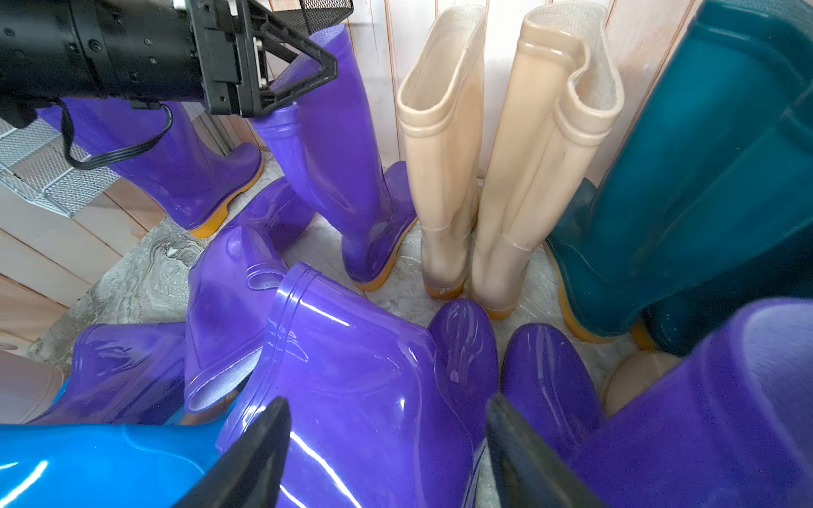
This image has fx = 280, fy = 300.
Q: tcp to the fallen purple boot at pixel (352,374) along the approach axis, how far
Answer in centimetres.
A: 8.2
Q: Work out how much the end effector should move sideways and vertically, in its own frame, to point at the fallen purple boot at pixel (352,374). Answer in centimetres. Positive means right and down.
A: [-2.9, 7.6]
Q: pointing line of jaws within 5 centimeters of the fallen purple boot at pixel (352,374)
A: no
